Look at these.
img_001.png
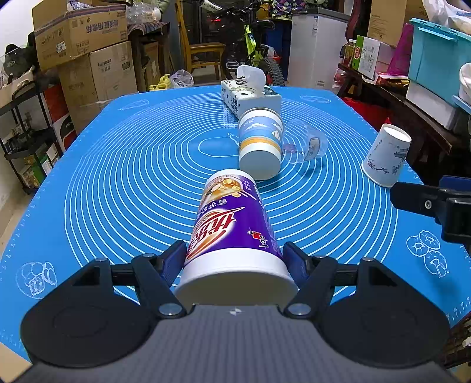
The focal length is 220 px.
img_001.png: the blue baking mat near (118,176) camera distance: 28.9 cm
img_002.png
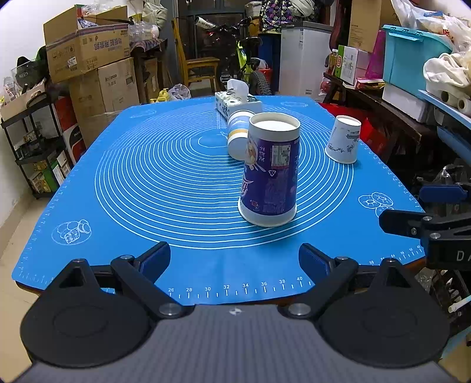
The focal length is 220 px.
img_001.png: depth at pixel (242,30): 122.1 cm
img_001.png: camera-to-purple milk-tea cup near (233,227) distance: 13.4 cm
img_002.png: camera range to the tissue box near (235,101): 50.3 cm
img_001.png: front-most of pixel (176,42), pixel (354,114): pixel (354,114)
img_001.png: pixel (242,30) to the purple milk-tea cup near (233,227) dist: 158.4 cm
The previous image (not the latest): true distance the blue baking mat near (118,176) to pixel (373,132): 50.4 cm
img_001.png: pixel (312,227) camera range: 22.9 cm
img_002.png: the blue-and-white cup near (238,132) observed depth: 36.6 cm
